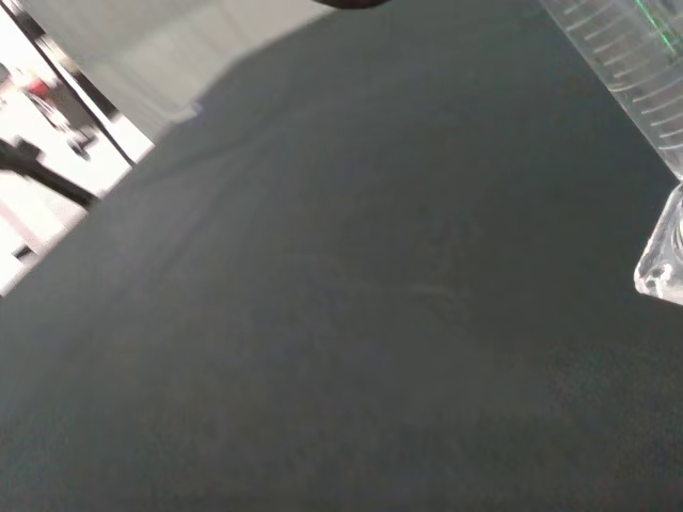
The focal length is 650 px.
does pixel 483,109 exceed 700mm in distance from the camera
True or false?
false
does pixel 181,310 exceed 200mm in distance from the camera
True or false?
true
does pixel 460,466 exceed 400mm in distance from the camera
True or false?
false
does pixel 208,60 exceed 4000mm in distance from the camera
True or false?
false
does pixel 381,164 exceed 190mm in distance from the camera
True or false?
true
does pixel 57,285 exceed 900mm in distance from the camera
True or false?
false
